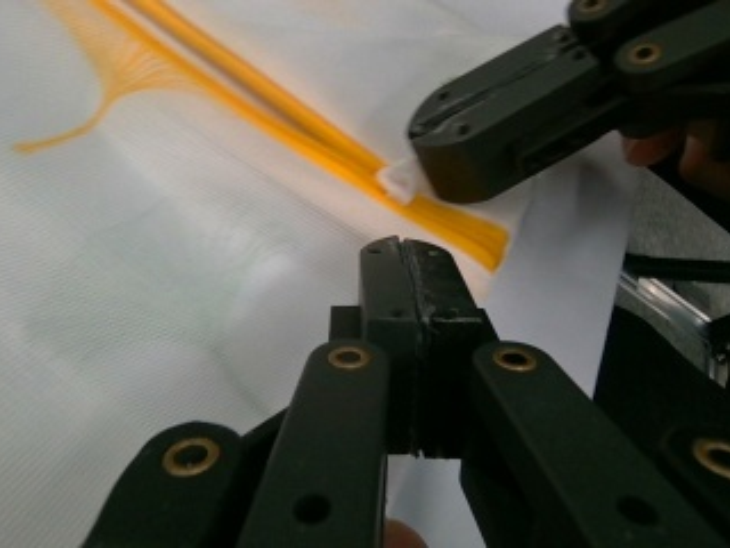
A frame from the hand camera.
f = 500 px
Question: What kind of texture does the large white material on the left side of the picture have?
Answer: It has a fine, woven-looking mesh texture.

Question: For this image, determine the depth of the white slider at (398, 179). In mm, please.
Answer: 129 mm

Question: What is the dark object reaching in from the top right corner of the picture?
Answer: A black robotic gripper

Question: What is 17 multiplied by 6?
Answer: 102

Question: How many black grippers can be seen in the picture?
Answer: Two

